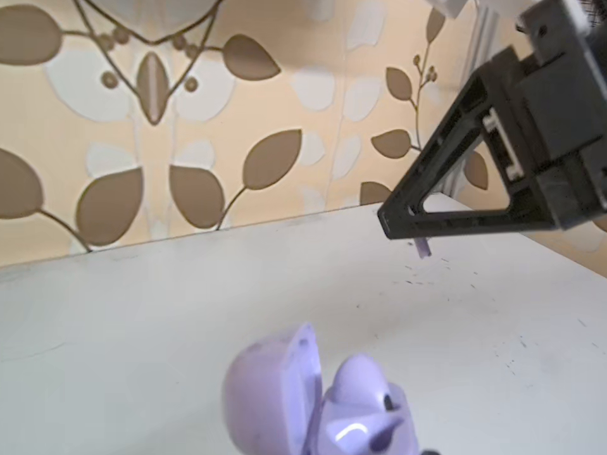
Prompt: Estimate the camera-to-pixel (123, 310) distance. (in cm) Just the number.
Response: 44.8

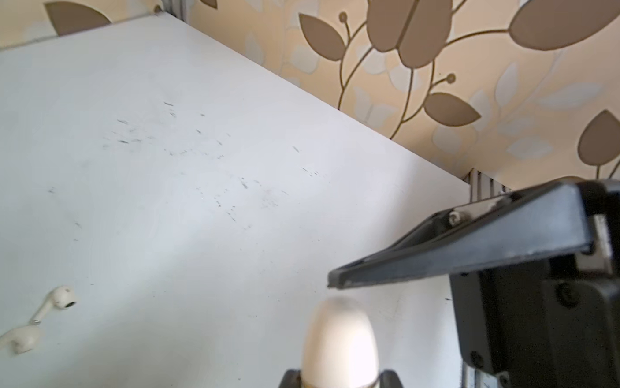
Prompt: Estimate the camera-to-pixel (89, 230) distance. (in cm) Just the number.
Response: 31.9

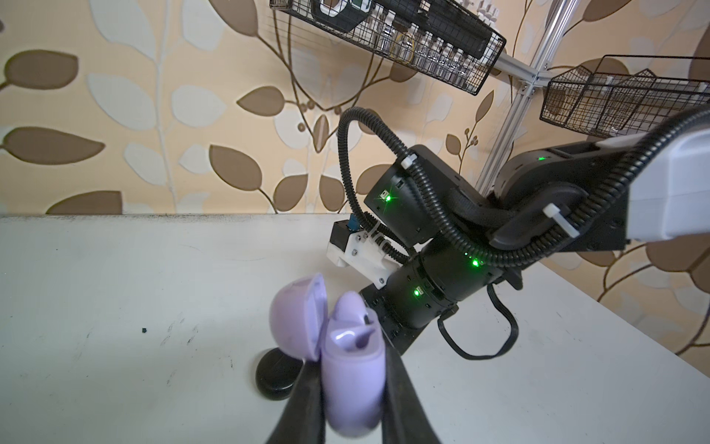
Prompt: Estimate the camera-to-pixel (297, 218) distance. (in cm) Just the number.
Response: 55.7

